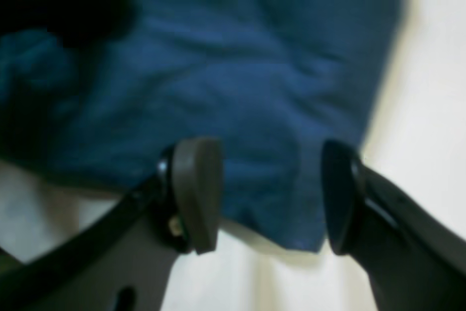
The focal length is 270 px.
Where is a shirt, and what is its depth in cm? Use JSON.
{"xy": [250, 100], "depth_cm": 17.8}
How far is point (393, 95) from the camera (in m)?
0.166
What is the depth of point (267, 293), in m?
0.163
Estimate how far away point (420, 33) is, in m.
0.167
